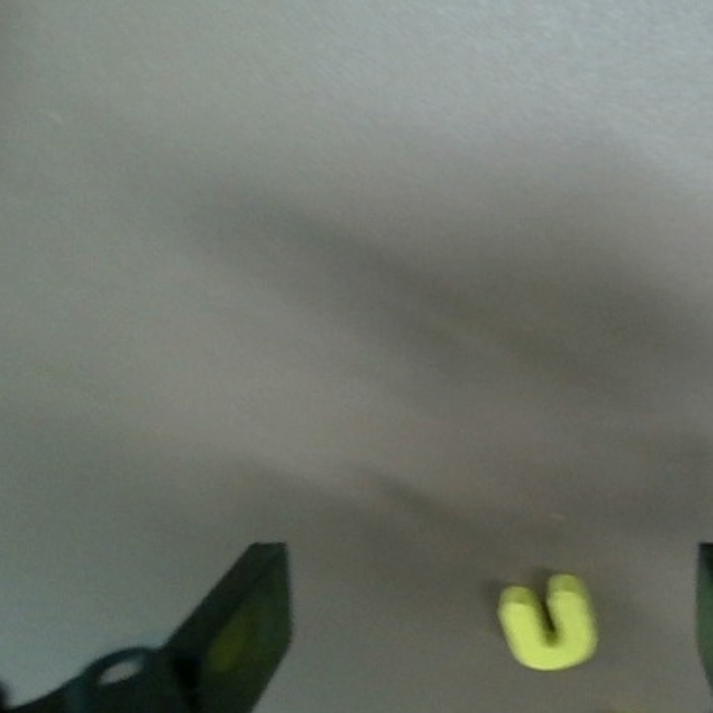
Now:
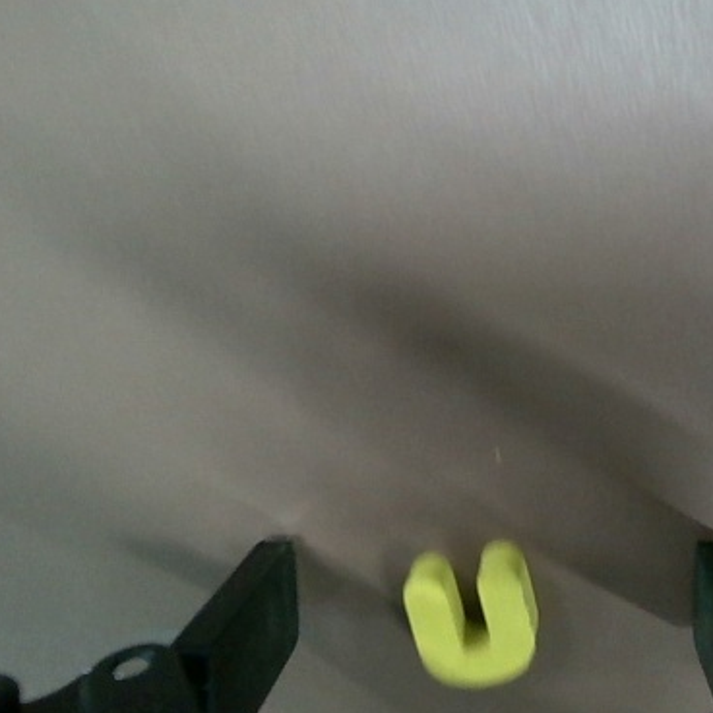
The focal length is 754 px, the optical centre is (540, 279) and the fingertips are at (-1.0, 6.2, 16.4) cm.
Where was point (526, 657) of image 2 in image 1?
[589, 647]
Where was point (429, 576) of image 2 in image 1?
[516, 601]
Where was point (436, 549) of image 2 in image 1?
[517, 580]
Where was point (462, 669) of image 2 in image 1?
[545, 658]
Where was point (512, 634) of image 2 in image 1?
[578, 631]
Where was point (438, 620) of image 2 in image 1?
[527, 629]
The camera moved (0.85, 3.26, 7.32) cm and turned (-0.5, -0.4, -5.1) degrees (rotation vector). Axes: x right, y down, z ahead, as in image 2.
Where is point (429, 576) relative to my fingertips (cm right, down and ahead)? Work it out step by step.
Match in image 1: (516, 601)
Lens distortion: small
Without the rotation = (516, 601) rotated by (0.5, 0.4, 5.1) degrees = (493, 590)
Disparity in x = 493 - 429 = 64 px
Pixels from centre = 493 - 540 = -47 px
Depth = (focal length * move right - pixels from centre * move ahead) / disparity = (754 * 0.85 - (-47) * 7.32) / 64 = (640.9 - (-344.04)) / 64 = 984.94 / 64 = 15.4 cm
Right of the camera = (x - centre x) * depth / focal length = (429 - 540) * 15.4 / 754 = -2.3 cm
Down from the camera = (y - centre y) * depth / focal length = (576 - 279) * 15.4 / 754 = 6.1 cm
From the fingertips = (right, down, depth) - fingertips = (-2.3, 6.1, 15.4) - (-1.0, 6.2, 16.4) = (-1.3, -0.1, -1.0) cm
Between the fingers? yes
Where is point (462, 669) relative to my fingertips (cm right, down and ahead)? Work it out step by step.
Match in image 1: (545, 658)
Lens distortion: small
Without the rotation = (545, 658) rotated by (0.5, 0.4, 5.1) degrees = (517, 649)
Disparity in x = 517 - 462 = 55 px
Pixels from centre = 517 - 540 = -23 px
Depth = (focal length * move right - pixels from centre * move ahead) / disparity = (754 * 0.85 - (-23) * 7.32) / 55 = (640.9 - (-168.36)) / 55 = 809.26 / 55 = 14.7 cm
Right of the camera = (x - centre x) * depth / focal length = (462 - 540) * 14.7 / 754 = -1.5 cm
Down from the camera = (y - centre y) * depth / focal length = (669 - 279) * 14.7 / 754 = 7.6 cm
From the fingertips = (right, down, depth) - fingertips = (-1.5, 7.6, 14.7) - (-1.0, 6.2, 16.4) = (-0.5, 1.4, -1.7) cm
Between the fingers? maybe
